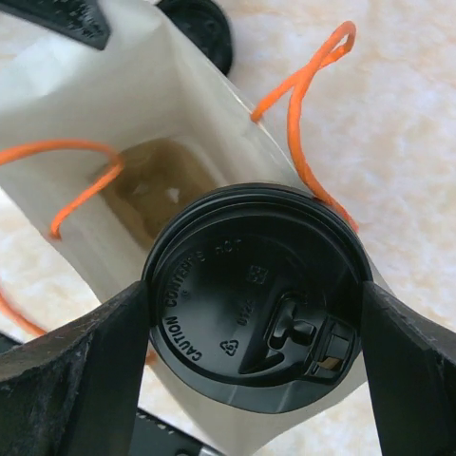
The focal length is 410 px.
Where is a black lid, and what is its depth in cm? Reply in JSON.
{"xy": [257, 270], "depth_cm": 14.1}
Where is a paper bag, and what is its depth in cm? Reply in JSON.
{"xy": [141, 92], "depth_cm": 23.2}
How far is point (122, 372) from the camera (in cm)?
10.9
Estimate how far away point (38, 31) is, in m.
0.447
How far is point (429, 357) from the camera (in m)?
0.085
